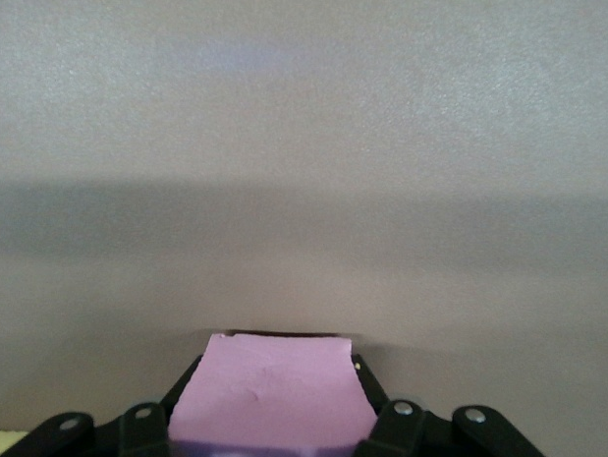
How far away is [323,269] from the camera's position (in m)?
0.159

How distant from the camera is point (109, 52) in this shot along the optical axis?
143 mm

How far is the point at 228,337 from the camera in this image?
163 millimetres

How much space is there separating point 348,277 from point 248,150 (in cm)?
6.6

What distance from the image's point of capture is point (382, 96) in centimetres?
14.5

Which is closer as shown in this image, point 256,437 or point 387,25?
point 256,437

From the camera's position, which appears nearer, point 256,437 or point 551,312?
point 256,437

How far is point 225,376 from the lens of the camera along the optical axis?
0.134 meters

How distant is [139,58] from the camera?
0.143 metres

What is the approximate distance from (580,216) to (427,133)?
0.238ft

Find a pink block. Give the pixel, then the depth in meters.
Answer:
(273,391), 0.127 meters

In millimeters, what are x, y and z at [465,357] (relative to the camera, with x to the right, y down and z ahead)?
(71, 57, 166)

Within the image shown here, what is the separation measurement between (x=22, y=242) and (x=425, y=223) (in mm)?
168

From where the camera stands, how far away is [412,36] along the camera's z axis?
14.0cm

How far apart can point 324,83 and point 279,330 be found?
10.3cm

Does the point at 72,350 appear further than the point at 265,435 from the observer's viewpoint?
Yes

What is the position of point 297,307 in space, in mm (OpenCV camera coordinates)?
(-3, 34, 162)

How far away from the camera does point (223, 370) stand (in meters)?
0.138
